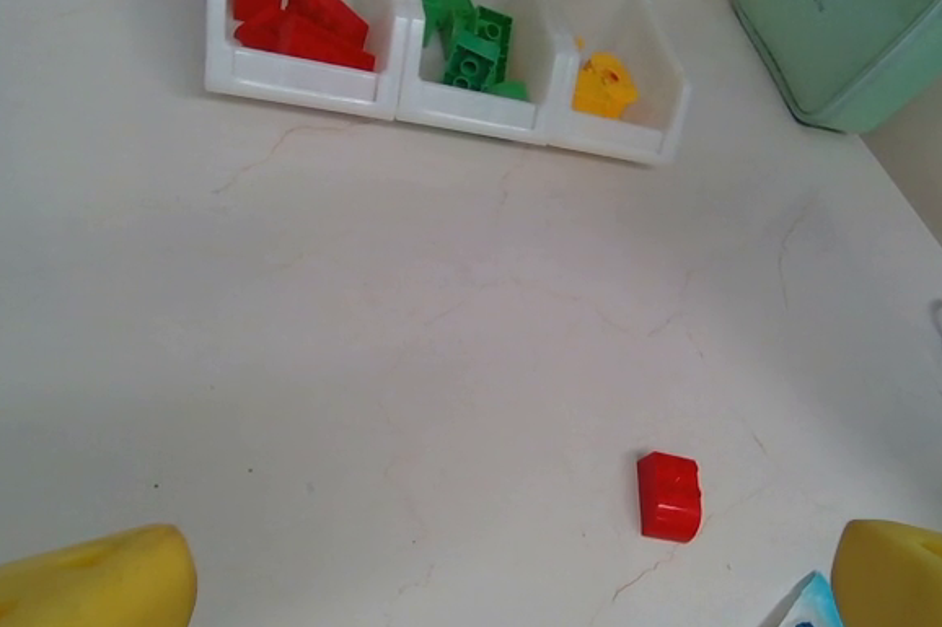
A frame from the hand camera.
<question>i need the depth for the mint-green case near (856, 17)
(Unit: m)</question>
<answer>0.674 m, roughly.</answer>
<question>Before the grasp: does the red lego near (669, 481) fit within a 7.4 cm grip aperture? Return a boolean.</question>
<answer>true</answer>
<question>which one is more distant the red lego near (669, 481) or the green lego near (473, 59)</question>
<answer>I think the green lego.</answer>
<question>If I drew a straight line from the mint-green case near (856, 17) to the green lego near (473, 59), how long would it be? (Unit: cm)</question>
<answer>Around 47.0 cm, point to point.</answer>
